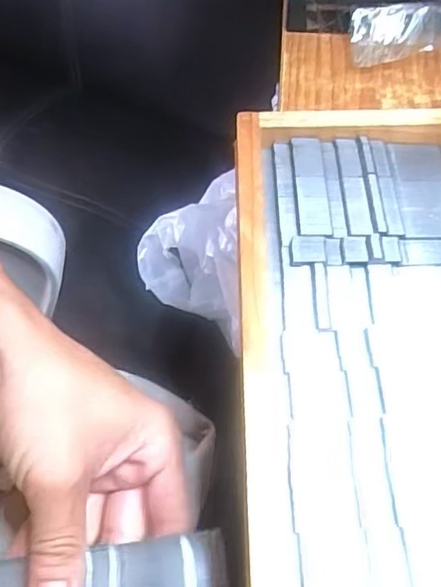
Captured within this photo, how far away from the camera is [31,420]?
0.25 m

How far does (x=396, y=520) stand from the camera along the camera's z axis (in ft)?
0.68

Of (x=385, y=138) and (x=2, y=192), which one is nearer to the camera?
(x=385, y=138)

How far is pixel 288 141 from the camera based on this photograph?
0.30 meters

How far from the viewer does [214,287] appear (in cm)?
69.9

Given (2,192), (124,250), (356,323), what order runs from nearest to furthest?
(356,323)
(2,192)
(124,250)

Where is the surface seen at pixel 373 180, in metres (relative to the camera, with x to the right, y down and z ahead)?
(0.081, -0.060, 0.285)

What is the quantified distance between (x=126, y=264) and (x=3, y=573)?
0.53 m

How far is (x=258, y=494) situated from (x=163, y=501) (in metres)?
0.07

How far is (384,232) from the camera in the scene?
26.9 cm

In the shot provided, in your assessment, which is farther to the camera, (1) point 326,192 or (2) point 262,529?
(1) point 326,192

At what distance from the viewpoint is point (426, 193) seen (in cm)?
28.7

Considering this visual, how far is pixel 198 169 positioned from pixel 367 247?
71.0 cm

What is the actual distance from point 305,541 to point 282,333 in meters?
0.09

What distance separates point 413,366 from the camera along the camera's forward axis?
238 mm

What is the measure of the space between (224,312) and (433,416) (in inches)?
17.69

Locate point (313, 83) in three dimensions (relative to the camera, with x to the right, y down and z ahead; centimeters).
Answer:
(6.1, -13.7, 35.1)

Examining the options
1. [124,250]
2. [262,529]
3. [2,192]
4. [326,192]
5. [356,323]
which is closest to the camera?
[262,529]

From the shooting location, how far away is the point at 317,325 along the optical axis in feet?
0.82

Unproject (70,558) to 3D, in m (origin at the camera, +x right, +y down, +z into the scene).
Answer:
(-0.064, 0.114, 0.246)

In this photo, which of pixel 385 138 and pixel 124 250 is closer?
pixel 385 138

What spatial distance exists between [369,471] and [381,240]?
11.1 cm

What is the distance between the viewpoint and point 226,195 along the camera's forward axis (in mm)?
706
